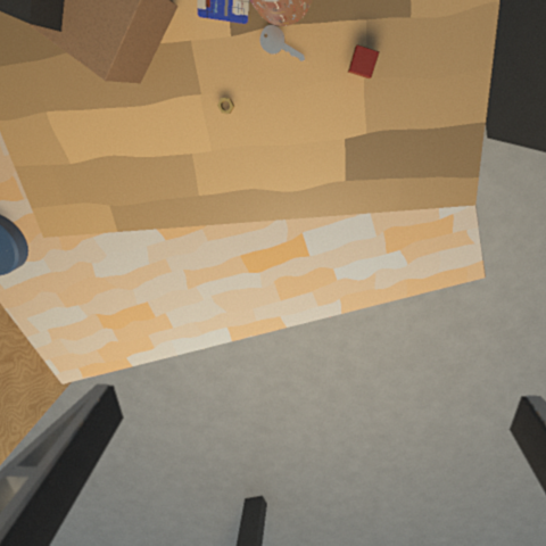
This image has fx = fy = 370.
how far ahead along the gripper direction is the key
around 39.9 cm

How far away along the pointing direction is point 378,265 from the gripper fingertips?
around 39.9 cm

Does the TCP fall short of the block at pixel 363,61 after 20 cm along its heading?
yes

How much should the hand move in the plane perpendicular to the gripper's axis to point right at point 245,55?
8.0 cm to the left, 10.3 cm up

